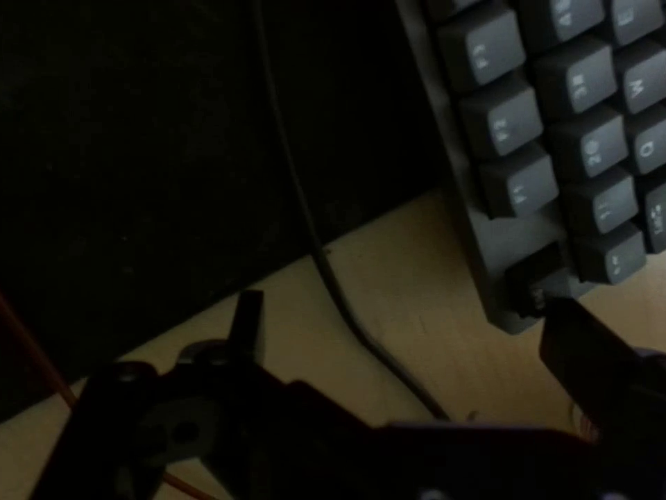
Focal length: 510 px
Please identify which of the dark escape key at [542, 281] and the spot at [304, 346] is nearest the camera.

the dark escape key at [542, 281]

Q: distance between the spot at [189, 121] and the dark escape key at [542, 281]? Round it. Don't use digits.

four inches

please estimate depth for the spot at [16, 162]
Round it. Don't use digits.

five inches

Judge whether the spot at [231, 126] lies more than 9 inches away from the camera.

nope

Could you estimate how far the spot at [189, 121] is from the camera? Round it. Don't use digits.

six inches

